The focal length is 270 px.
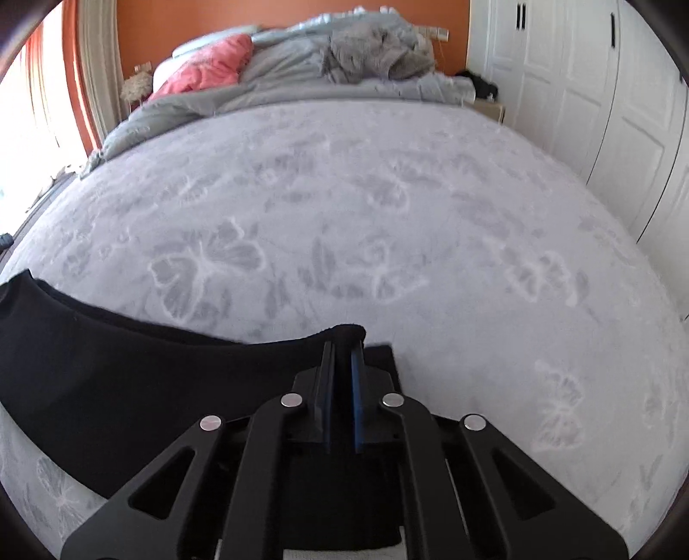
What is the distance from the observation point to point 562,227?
0.925 ft

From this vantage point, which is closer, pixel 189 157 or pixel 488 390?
pixel 488 390

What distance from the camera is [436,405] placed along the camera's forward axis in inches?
5.84

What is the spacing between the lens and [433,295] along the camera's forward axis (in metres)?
0.208

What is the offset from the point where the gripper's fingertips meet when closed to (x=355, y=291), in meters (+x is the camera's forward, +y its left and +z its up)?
(0.084, -0.010, 0.027)

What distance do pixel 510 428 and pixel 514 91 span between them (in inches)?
78.95

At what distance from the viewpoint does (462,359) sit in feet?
0.554

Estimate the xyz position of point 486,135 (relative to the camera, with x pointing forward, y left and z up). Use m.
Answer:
(0.556, -0.385, 0.383)

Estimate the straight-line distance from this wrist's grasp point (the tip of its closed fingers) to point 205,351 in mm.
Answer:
101

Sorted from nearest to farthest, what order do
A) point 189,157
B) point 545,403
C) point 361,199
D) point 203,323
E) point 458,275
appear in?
point 545,403
point 203,323
point 458,275
point 361,199
point 189,157

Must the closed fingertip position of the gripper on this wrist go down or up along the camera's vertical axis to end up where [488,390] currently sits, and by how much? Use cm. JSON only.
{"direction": "down", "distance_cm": 4.0}

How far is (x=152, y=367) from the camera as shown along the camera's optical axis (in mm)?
148

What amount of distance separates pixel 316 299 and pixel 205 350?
0.309ft

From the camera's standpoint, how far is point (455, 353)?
0.565 ft

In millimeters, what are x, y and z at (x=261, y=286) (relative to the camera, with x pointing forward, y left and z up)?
(218, 69, -6)

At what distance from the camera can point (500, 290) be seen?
20.9 centimetres

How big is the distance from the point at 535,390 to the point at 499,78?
2157 mm

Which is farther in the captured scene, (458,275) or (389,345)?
(458,275)

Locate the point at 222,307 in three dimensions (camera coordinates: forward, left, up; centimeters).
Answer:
(20.3, 10.0, -2.3)

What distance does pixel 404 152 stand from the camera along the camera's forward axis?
42.4 centimetres

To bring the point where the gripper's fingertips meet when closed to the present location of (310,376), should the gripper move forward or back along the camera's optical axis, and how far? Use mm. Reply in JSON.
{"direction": "back", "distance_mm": 36}

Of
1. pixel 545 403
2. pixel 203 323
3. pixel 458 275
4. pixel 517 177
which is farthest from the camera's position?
pixel 517 177

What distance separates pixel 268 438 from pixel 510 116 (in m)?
2.066

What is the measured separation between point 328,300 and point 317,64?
1.219 meters

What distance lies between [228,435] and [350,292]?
0.522 ft

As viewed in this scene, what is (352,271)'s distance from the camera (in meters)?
0.228

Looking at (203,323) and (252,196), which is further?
(252,196)
